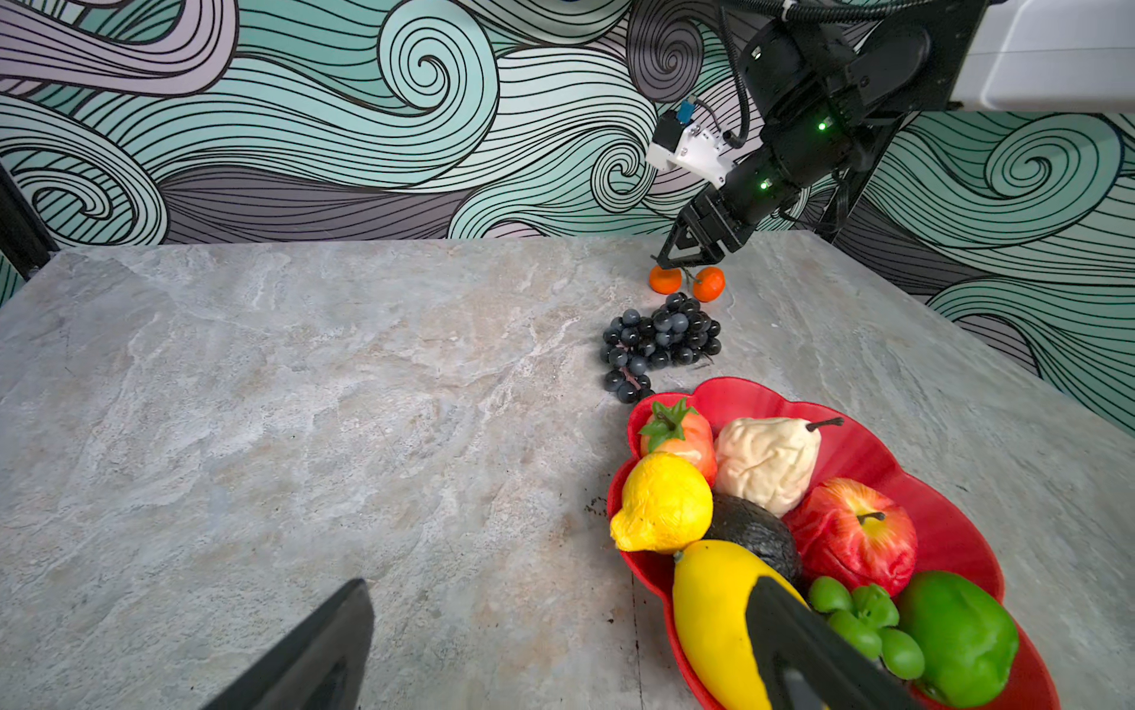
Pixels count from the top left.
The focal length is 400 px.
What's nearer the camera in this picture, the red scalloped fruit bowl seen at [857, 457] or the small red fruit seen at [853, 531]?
small red fruit
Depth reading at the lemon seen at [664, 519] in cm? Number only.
22.1
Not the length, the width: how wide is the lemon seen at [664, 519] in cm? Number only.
5.0
